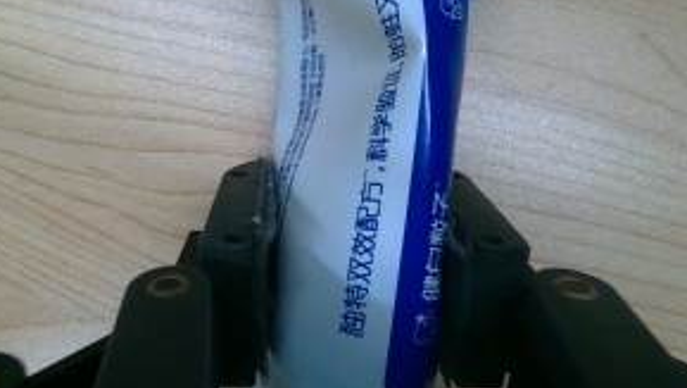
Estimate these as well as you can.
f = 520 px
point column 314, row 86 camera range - 8 cm.
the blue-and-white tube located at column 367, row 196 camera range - 7 cm.
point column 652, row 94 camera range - 12 cm.
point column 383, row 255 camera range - 7 cm.
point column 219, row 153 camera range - 11 cm.
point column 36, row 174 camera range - 11 cm.
